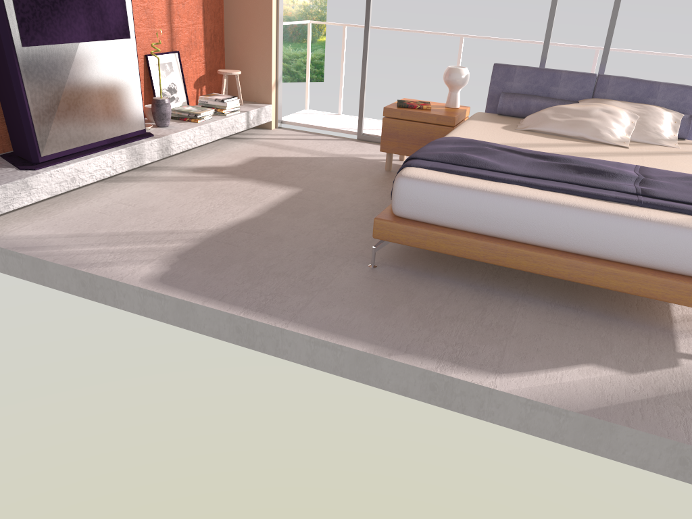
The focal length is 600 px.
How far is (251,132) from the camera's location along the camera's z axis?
636cm

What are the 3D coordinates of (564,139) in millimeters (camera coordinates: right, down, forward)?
(1589, -872, 4357)

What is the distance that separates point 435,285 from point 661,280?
3.69 feet

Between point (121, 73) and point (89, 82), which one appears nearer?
point (89, 82)

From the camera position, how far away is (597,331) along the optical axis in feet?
9.87

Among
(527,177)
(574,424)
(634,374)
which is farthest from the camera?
(527,177)

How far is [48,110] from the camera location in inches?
156

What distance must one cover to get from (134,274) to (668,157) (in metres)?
3.51

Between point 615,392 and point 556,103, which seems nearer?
point 615,392

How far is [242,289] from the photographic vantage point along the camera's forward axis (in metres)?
3.19

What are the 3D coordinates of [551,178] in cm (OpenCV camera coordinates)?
(114, -45, 334)

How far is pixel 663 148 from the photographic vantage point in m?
4.28

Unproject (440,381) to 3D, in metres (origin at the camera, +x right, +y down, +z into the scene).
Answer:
(0.41, 0.53, 2.62)

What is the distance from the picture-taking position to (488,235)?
325cm

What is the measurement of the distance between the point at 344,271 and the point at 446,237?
62 centimetres

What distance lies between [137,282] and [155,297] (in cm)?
16

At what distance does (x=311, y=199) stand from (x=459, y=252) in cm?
160

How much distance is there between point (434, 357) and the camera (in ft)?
8.91

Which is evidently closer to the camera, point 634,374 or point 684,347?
point 634,374

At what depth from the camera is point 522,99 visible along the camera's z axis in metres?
4.91

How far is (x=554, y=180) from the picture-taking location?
3.32m

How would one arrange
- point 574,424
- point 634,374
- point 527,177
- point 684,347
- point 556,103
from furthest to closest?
point 556,103 → point 527,177 → point 684,347 → point 634,374 → point 574,424

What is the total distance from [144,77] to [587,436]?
4.70m
